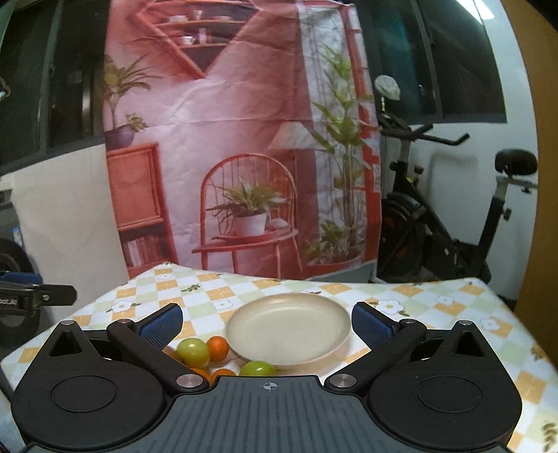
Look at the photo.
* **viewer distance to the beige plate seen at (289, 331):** 0.40 m.
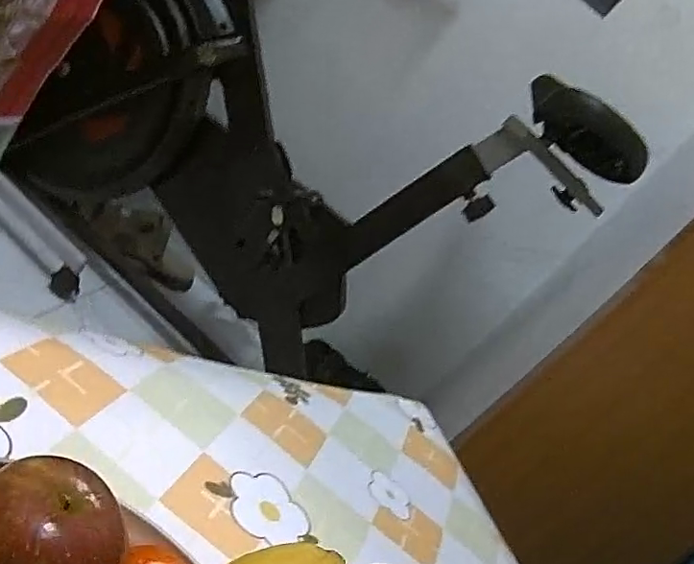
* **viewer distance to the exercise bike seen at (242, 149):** 1.18 m.
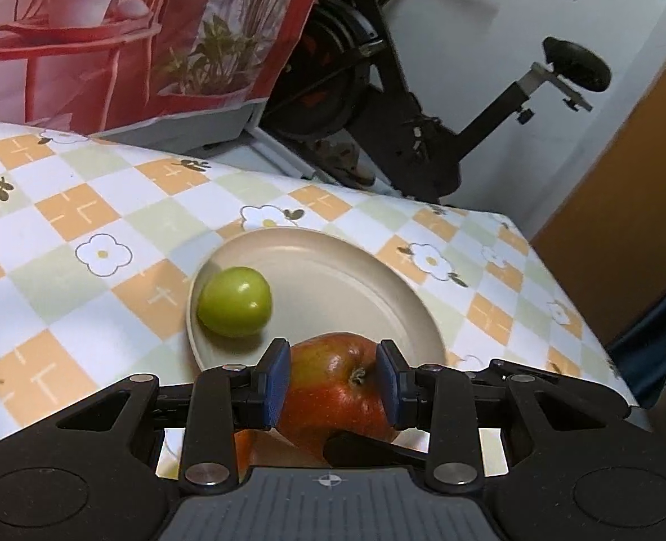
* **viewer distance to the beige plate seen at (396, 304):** 0.36 m.
